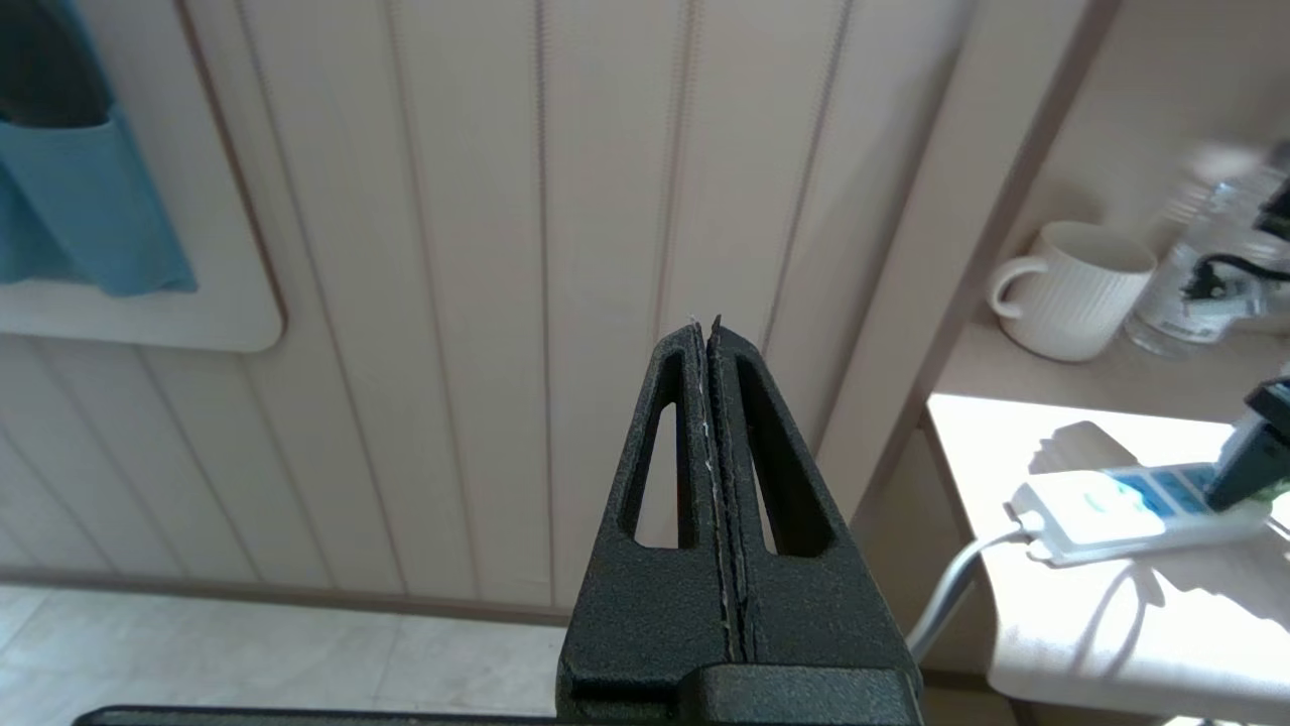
Q1. If this photo were rotated 180 degrees, which would then sit nearer the bottom edge, the power strip or the white mug?
A1. The white mug.

Q2. Plotting raw top-origin pixel (x, y) centers on a standard y-up chart, which point sits nearer the chart's bottom, the white mug or the power strip?
A2. The white mug.

